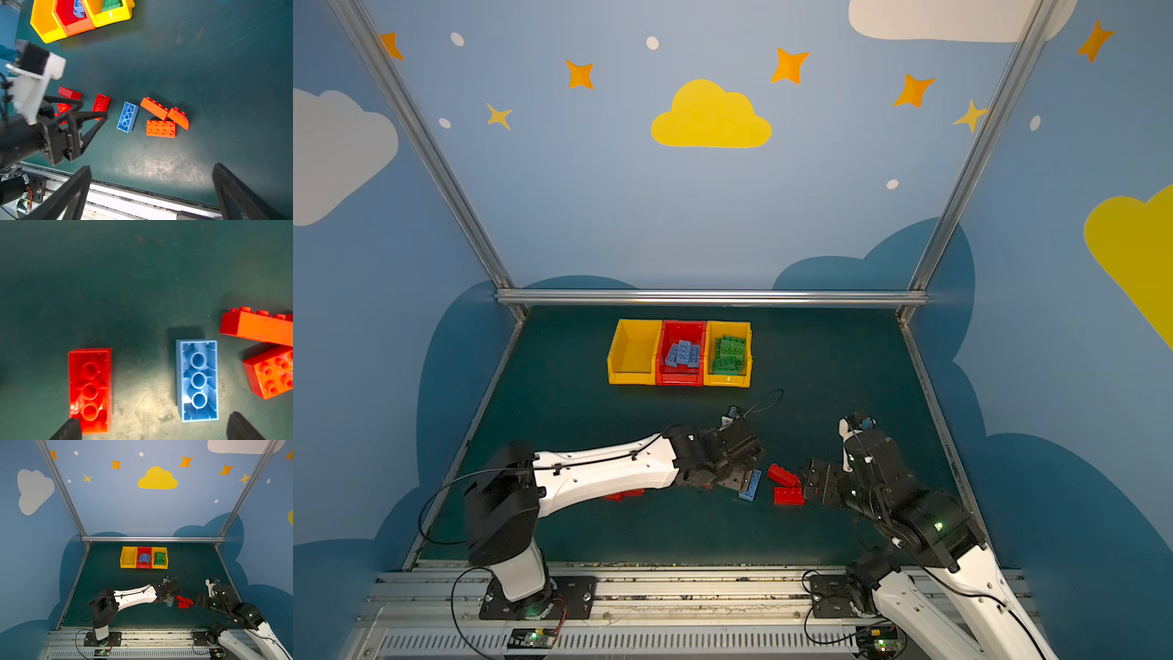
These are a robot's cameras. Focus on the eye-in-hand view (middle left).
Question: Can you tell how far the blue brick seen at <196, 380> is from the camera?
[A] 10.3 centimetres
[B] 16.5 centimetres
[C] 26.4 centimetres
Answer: B

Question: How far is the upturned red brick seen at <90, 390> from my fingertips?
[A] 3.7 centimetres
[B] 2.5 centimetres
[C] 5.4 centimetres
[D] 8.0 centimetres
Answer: D

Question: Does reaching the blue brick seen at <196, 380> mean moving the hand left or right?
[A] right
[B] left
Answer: A

